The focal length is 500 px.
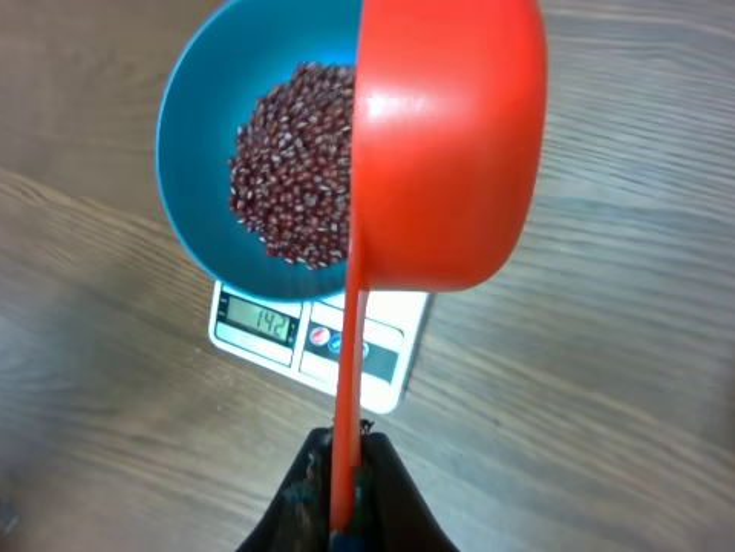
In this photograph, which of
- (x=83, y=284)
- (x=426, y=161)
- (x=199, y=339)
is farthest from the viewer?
(x=83, y=284)

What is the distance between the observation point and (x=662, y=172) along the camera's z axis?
0.291 metres

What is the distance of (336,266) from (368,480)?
23.3 cm

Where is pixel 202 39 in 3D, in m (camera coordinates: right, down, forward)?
(-0.090, -0.129, 0.267)

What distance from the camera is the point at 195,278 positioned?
1.292 feet

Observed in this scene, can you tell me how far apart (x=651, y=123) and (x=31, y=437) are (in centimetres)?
56.4

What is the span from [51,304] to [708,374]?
1.670 ft

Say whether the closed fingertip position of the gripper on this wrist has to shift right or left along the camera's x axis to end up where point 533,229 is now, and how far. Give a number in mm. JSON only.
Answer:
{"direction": "right", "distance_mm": 106}

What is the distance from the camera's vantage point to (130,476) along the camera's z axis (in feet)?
1.384

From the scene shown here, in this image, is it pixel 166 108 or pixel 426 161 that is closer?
pixel 426 161

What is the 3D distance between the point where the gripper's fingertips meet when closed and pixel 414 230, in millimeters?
44

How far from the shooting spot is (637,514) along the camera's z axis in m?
0.302

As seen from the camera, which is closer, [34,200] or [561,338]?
[561,338]

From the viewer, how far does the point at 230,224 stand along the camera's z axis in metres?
0.307

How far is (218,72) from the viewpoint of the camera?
288 mm

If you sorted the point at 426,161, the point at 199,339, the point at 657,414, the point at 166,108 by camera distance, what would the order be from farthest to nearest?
the point at 199,339 → the point at 657,414 → the point at 166,108 → the point at 426,161

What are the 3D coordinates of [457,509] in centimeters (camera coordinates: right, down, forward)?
(6.0, 15.8, 33.6)

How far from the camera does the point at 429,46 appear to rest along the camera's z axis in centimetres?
8.4

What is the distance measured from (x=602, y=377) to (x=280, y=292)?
20.1 cm

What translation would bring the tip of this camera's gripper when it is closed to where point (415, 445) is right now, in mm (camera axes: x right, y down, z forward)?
(35, 82, 248)

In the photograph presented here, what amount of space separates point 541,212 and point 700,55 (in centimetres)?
12.2

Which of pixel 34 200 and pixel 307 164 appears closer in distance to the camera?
pixel 307 164

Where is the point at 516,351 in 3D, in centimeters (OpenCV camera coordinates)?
(9.6, 4.9, 32.0)

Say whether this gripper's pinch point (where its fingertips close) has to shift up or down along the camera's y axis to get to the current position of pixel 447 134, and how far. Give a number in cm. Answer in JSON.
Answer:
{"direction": "up", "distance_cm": 5.8}

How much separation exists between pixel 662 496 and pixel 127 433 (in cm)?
40.1

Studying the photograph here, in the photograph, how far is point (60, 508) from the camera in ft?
1.475

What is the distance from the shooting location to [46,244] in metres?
0.443
